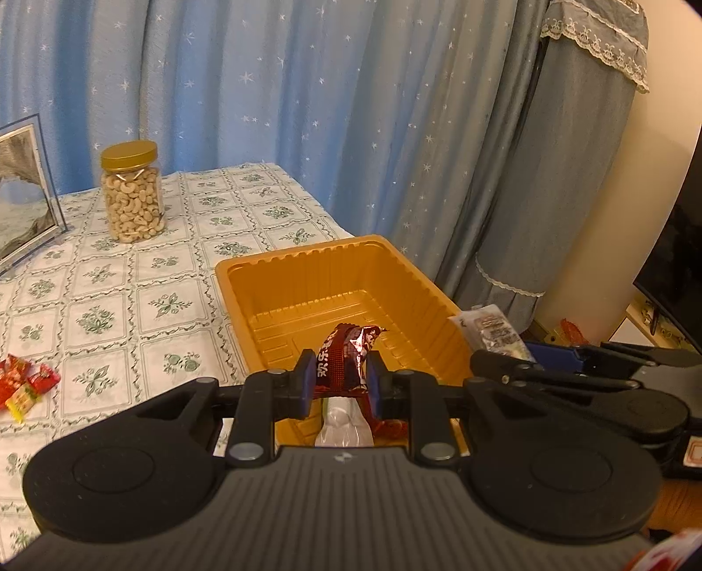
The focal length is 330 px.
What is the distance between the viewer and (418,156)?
1.128m

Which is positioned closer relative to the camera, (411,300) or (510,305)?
(411,300)

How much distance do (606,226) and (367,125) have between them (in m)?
1.110

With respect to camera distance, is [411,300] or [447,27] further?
[447,27]

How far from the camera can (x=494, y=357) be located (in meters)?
0.180

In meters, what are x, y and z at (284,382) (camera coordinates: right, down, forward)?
(-0.019, 0.034, 0.102)

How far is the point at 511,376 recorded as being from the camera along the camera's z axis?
15.7 centimetres

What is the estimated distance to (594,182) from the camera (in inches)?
35.16

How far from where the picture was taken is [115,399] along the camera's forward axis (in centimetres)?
24.3

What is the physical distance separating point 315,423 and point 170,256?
308mm

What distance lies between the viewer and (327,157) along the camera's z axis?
0.939 meters

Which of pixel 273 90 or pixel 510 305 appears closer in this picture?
pixel 273 90

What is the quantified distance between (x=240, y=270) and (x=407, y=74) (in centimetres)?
82.0

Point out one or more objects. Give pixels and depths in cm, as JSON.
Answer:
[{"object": "patterned tablecloth", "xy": [114, 299], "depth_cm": 33.7}, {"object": "dark red foil candy", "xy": [346, 356], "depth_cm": 15.3}, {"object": "cashew jar", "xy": [131, 197], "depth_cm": 40.1}, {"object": "orange tray", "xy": [306, 281], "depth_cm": 38.3}]

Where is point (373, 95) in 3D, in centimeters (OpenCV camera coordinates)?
(8.5, -50.3, 80.8)

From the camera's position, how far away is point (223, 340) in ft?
1.082

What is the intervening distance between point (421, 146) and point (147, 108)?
2.967 ft

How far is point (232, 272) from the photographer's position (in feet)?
1.086
